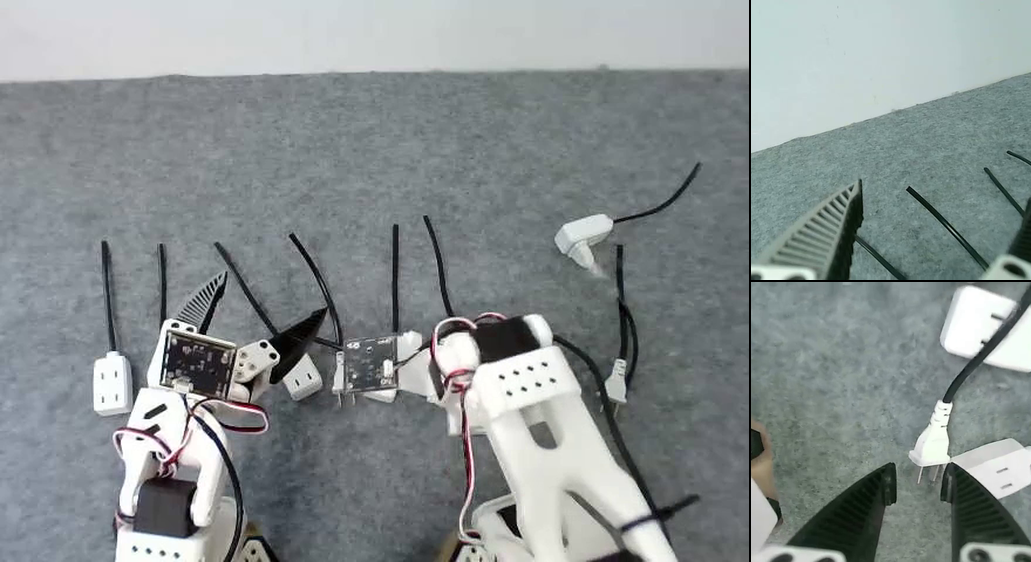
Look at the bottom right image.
Which is nearer to the camera, would you say: the point at [874, 352] or the point at [991, 550]?
=> I'd say the point at [991, 550].
What is the true 3D distance from the white two-prong plug located at [931, 448] to the point at [1026, 383]?
=> That's roughly 2.7 inches.
Estimate the camera's range to the white two-prong plug located at [931, 448].
=> That's 6.3 inches.
Distance of the point at [813, 380] from the lens?
=> Roughly 6.1 inches.
